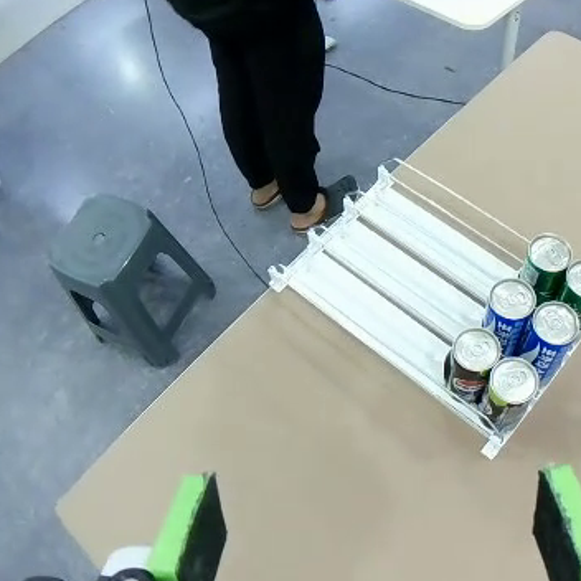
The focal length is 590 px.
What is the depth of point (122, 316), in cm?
148.0
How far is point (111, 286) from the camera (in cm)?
139.5
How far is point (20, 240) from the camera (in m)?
1.983
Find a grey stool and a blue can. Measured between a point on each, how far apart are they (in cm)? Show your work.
Grey stool: at (104, 251), depth: about 142.5 cm
Blue can: at (512, 301), depth: about 62.9 cm
Gap across the image: about 86.5 cm
Depth gap = 142.5 - 62.9 = 79.6 cm
Total distance = sqrt(gap across the image^2 + depth gap^2) = sqrt(86.5^2 + 79.6^2) = 117.6 cm
